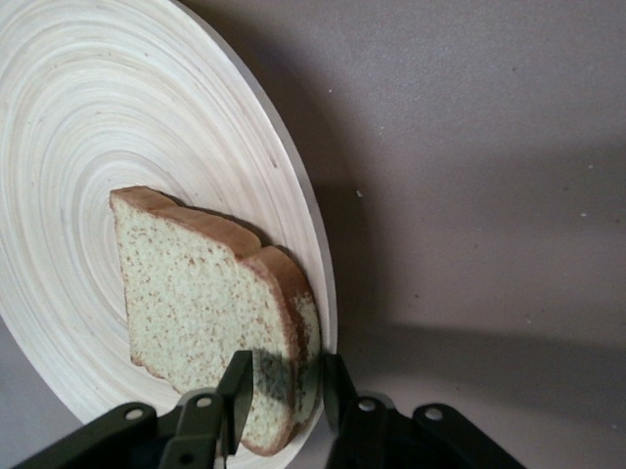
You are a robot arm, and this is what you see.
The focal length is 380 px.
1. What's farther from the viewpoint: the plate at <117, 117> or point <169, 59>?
the plate at <117, 117>
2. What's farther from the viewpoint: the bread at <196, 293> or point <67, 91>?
point <67, 91>
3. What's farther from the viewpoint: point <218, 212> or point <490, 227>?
point <218, 212>
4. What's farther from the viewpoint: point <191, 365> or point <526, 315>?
point <191, 365>
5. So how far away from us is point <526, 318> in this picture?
I'd say 149 millimetres.
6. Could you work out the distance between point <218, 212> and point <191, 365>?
Straight line: 78 millimetres.
